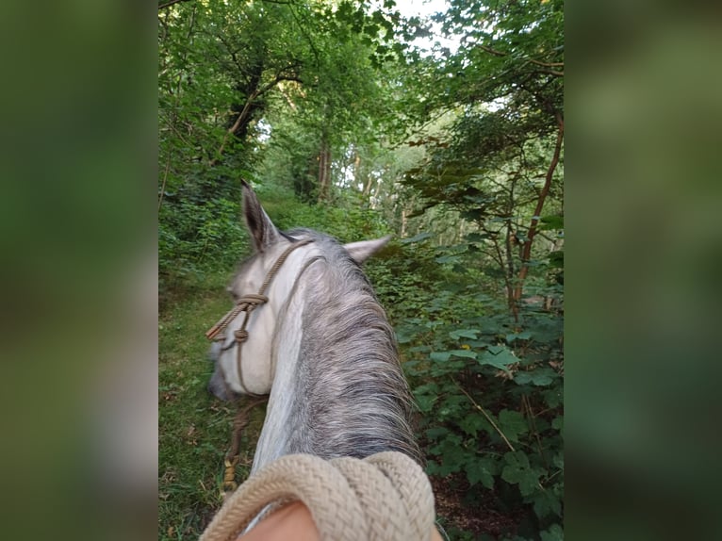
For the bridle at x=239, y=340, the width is 20.6 centimeters.
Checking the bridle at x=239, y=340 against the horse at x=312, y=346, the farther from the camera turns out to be the bridle.
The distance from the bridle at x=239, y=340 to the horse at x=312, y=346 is 33.8 centimeters.
